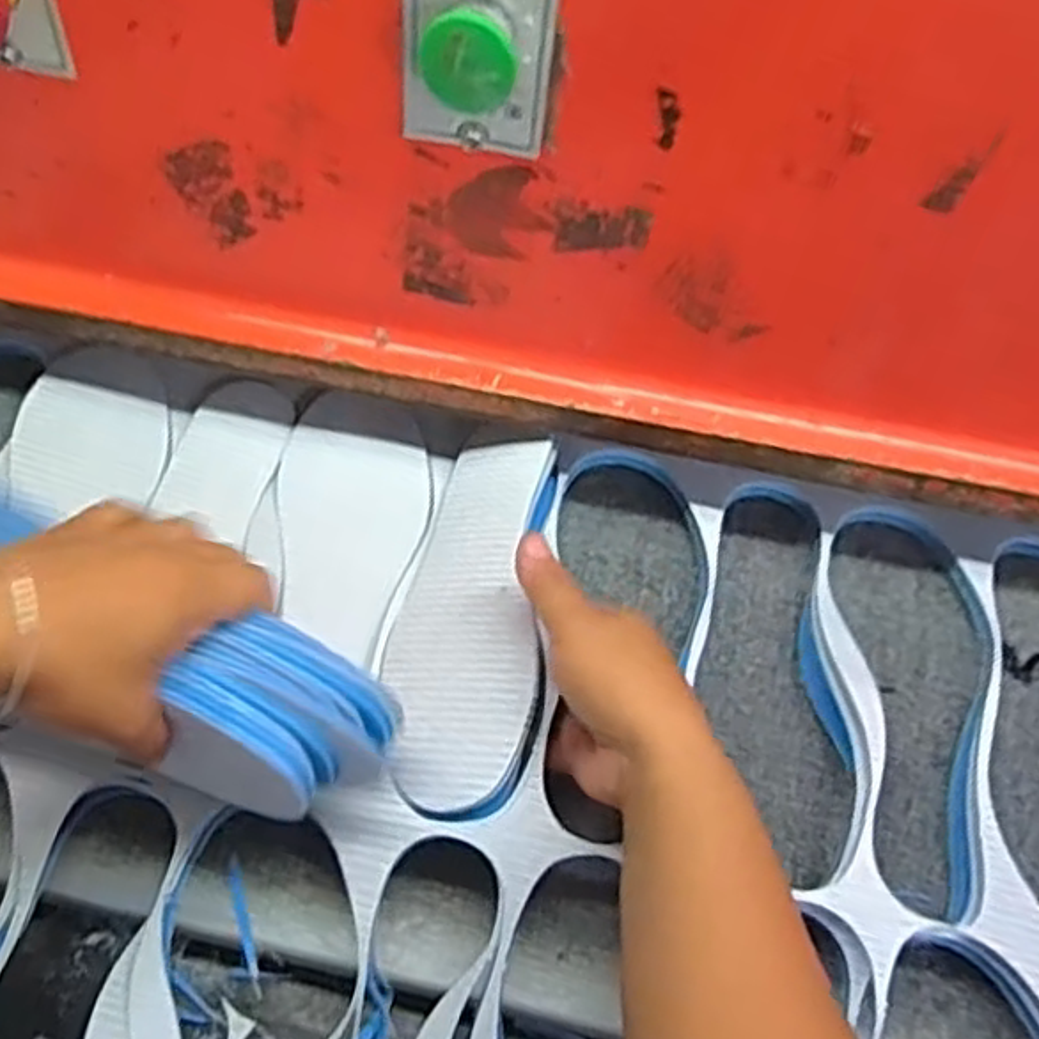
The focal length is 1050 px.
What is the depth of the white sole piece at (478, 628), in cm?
54.2
